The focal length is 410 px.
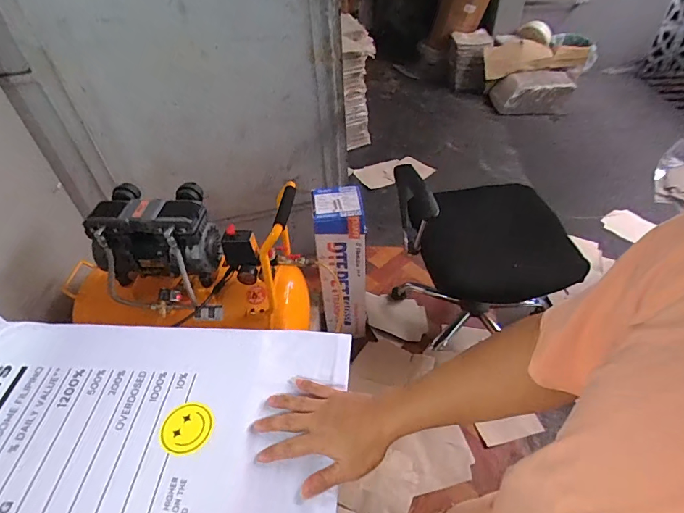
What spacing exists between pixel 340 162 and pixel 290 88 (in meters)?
0.35

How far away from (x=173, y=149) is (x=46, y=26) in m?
0.43

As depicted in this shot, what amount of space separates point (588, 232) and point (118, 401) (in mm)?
2294

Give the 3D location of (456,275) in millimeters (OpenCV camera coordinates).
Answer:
(361, 61, 1280)

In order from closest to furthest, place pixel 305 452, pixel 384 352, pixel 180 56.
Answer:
pixel 305 452 → pixel 180 56 → pixel 384 352

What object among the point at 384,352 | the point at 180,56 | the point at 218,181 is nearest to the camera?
the point at 180,56

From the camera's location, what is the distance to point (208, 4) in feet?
3.55

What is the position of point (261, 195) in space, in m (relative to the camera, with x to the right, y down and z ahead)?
(-0.304, -0.230, 1.524)

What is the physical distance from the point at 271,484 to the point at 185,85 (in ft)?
3.78

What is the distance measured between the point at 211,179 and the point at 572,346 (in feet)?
4.38

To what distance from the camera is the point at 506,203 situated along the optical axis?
1390mm

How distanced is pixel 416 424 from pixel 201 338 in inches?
13.72

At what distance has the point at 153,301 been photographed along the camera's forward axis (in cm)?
112.4

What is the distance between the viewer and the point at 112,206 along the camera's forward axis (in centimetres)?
99.6

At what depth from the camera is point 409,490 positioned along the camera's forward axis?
1268 mm

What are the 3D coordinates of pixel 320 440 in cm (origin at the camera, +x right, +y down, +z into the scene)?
(-2.5, 21.3, 47.0)

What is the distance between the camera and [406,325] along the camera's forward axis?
1.73 metres

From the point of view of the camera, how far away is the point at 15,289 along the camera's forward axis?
42.51 inches

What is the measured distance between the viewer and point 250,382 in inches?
22.28

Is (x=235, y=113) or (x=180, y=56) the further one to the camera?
(x=235, y=113)

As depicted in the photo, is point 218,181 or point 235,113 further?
point 218,181

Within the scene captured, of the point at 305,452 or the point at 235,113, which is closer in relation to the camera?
the point at 305,452

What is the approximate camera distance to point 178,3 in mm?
1064
